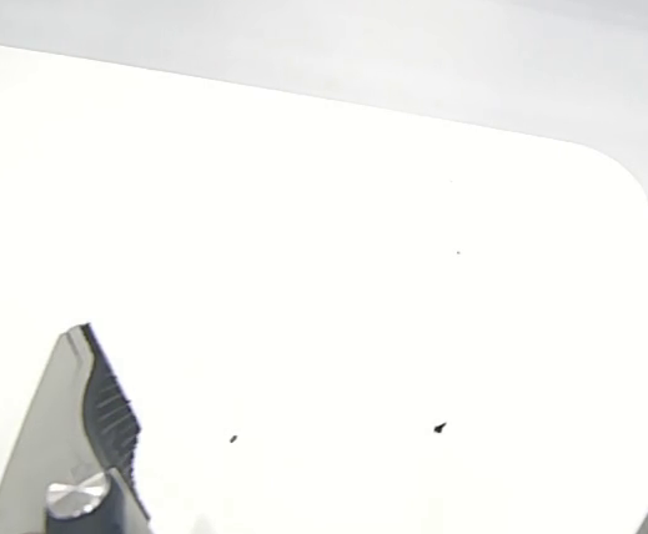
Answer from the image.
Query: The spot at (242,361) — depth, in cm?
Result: Approximately 29.7 cm
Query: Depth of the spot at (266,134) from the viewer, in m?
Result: Approximately 0.411 m
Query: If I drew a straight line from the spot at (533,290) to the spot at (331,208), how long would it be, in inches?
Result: Approximately 5.1 in
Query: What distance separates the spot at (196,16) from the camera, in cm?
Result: Approximately 166.3 cm
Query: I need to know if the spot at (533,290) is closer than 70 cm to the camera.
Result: Yes
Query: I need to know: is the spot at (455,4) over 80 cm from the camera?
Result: Yes
